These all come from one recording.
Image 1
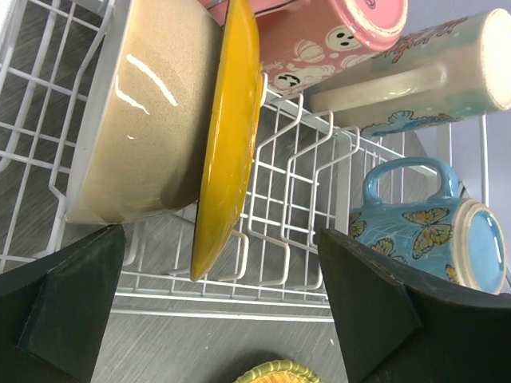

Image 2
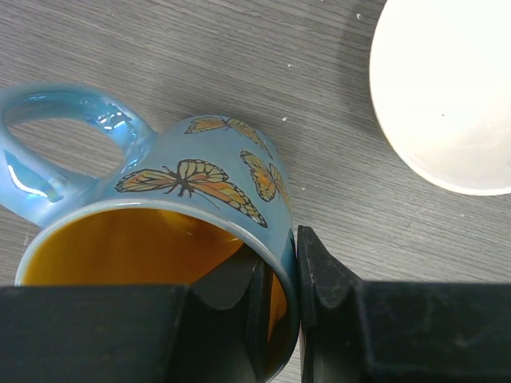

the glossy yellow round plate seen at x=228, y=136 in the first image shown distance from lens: 12.2 cm
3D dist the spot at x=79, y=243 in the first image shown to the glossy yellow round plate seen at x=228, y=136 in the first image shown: 6.3 cm
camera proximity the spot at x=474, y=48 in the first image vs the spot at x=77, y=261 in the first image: the spot at x=77, y=261 in the first image
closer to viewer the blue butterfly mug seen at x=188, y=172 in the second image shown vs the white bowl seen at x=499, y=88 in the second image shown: the blue butterfly mug
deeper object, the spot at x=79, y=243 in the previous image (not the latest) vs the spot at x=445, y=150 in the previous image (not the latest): the spot at x=445, y=150 in the previous image (not the latest)
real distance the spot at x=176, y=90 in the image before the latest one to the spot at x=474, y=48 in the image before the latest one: 23.1 cm
